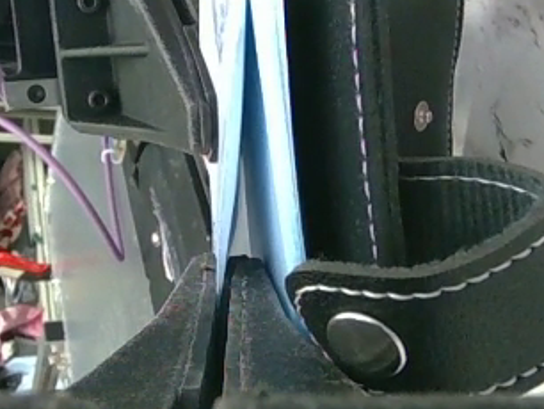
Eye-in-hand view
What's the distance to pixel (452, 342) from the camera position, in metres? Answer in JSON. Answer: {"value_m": 0.110}
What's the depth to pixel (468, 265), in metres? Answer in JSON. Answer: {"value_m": 0.107}
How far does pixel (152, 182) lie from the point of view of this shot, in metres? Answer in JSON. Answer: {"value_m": 0.566}
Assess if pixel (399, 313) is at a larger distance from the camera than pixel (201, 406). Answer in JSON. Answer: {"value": true}
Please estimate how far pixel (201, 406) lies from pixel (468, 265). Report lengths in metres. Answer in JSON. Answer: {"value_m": 0.049}
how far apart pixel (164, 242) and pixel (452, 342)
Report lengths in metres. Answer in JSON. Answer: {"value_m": 0.430}
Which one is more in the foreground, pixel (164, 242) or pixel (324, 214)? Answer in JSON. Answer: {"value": "pixel (324, 214)"}
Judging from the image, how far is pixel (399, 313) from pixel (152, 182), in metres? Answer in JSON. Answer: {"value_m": 0.473}
